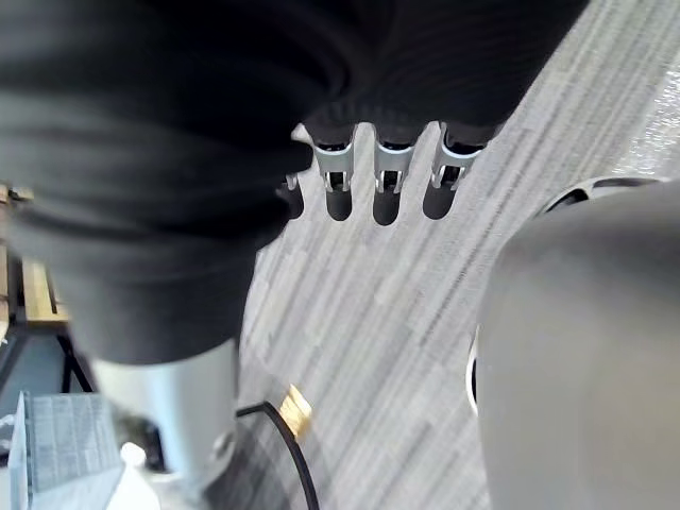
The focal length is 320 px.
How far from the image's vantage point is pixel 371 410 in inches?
24.71

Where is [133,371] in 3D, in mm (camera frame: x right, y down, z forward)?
(-42, 22, 68)

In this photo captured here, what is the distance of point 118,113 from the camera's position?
0.046m

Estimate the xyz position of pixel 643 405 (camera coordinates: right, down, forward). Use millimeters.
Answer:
(118, 53, 118)

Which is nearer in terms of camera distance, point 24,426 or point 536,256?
point 536,256

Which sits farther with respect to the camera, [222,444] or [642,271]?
[642,271]

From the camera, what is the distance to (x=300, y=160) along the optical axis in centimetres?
6.8

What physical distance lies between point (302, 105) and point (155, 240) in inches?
1.49

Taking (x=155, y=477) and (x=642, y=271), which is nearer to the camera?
(x=155, y=477)

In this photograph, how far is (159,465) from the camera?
78mm

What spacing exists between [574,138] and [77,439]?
108.2 centimetres

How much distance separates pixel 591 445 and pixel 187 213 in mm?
176

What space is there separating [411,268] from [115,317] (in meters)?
0.558

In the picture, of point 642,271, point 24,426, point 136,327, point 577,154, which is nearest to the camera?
point 136,327

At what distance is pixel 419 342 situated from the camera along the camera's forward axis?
57.0 cm

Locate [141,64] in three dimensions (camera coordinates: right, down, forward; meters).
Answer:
(-0.026, -0.028, 0.044)

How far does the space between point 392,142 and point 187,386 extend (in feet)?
0.339

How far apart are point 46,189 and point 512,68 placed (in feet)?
0.314

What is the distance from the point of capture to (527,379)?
163 millimetres

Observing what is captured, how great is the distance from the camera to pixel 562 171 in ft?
1.432

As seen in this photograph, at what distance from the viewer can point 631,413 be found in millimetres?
121

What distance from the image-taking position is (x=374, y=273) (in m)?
0.641

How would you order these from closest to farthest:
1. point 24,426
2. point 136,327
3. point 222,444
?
point 136,327
point 222,444
point 24,426
